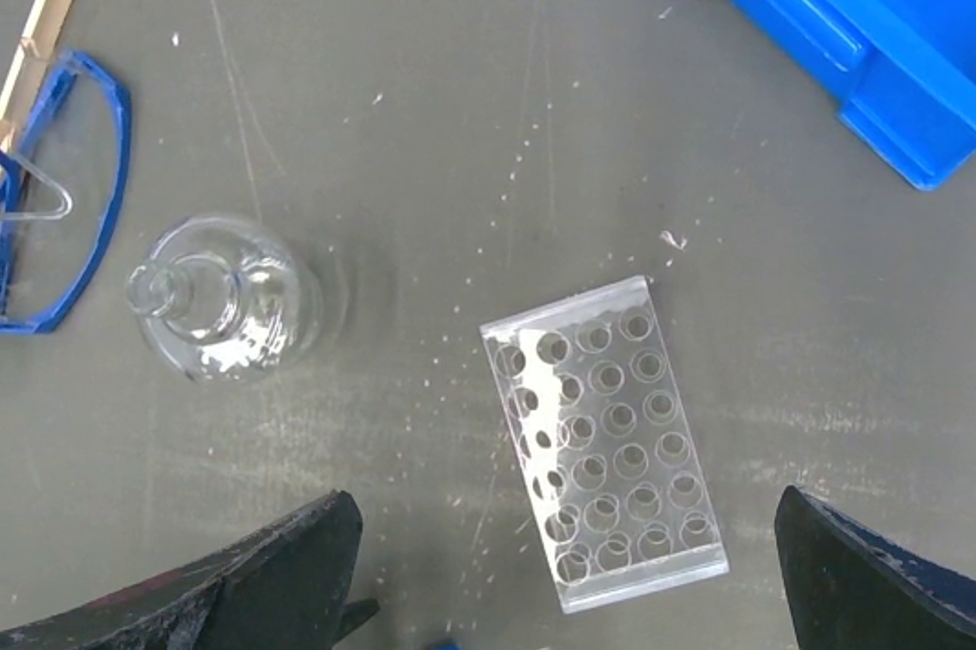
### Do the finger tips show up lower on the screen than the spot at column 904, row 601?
no

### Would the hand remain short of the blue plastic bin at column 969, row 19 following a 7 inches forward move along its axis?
yes

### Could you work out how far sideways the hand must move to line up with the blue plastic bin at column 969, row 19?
175 millimetres right

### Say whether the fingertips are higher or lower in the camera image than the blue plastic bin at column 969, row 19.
lower

